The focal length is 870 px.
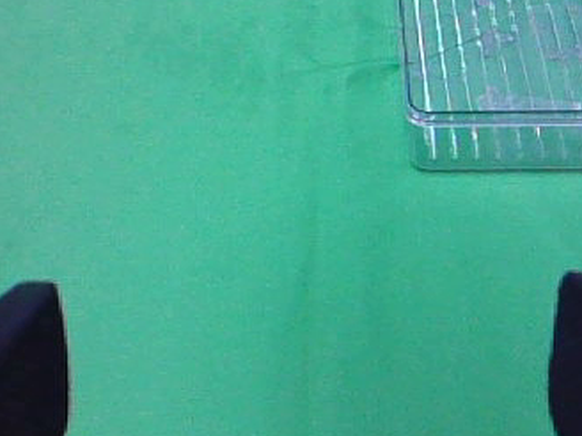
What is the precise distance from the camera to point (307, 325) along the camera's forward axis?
1.305 feet

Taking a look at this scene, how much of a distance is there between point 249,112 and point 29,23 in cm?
15.2

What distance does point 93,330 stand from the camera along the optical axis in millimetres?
401

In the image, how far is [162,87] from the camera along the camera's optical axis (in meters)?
0.481

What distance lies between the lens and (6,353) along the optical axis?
0.100 meters

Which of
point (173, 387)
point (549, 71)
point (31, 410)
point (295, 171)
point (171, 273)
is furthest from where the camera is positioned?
point (549, 71)

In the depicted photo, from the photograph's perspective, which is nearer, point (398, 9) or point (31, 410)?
point (31, 410)

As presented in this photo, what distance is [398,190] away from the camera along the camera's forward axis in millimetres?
437

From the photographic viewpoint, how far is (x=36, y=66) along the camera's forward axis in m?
0.494

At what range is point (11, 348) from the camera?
0.334 ft

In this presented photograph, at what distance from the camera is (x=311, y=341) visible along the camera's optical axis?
0.393 m

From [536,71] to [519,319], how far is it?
15.4 cm

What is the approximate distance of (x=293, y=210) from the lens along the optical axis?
43.2 centimetres

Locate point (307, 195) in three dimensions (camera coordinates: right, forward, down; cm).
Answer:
(0.8, 43.7, -1.1)

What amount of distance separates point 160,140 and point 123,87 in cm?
4.6

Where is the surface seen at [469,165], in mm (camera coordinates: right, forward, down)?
(89, 438, -26)

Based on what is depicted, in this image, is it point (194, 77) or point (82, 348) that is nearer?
point (82, 348)

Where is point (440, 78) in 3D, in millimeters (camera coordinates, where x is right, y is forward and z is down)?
(83, 477, -77)

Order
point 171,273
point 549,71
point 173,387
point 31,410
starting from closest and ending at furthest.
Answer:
point 31,410, point 173,387, point 171,273, point 549,71

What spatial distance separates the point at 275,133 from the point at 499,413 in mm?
178

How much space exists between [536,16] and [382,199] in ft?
0.531

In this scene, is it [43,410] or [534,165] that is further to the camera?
[534,165]

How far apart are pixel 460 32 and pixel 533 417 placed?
0.225m
